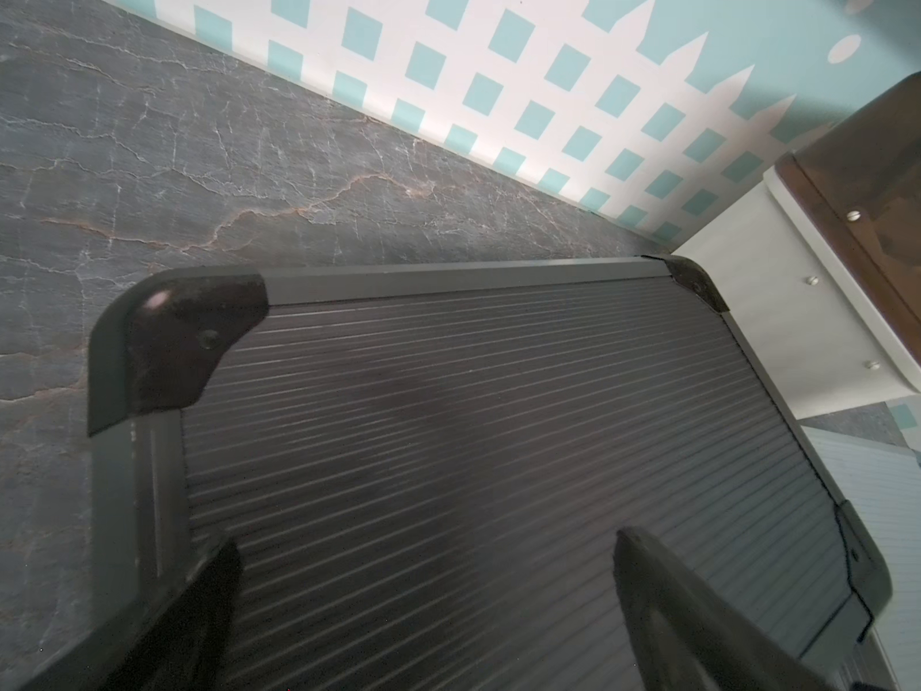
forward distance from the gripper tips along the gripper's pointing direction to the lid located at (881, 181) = 8.3 in
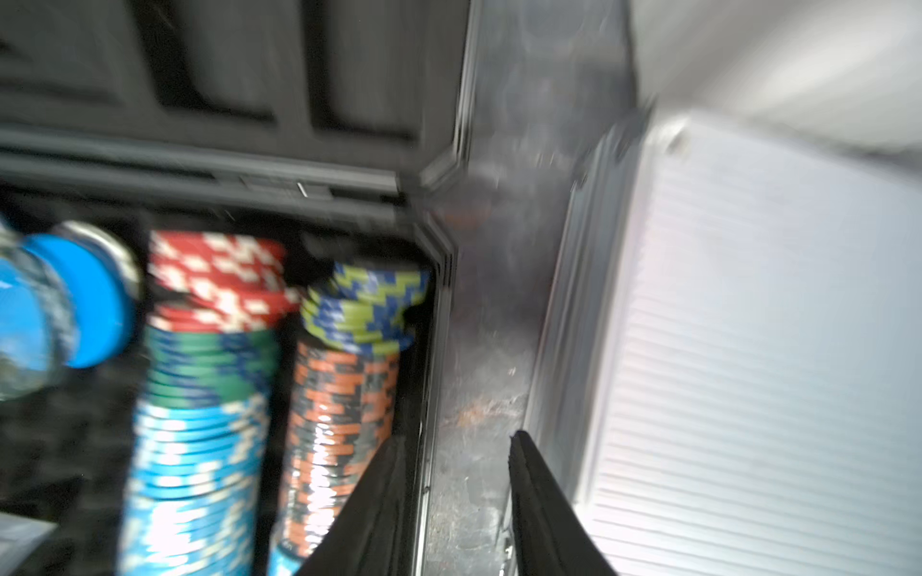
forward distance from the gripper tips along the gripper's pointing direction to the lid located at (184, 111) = 2.9 in
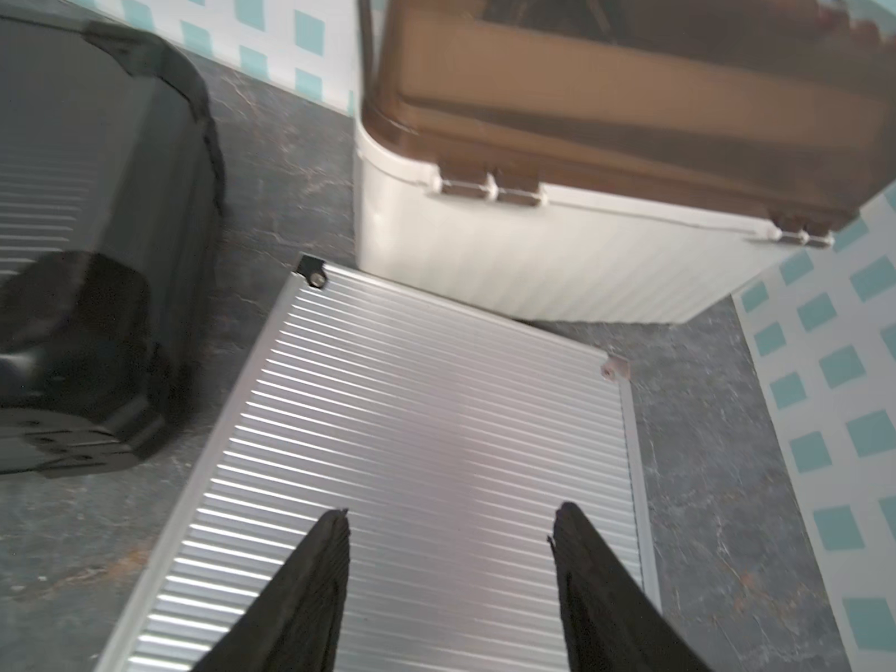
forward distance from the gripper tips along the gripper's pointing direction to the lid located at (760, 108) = 5.9 in
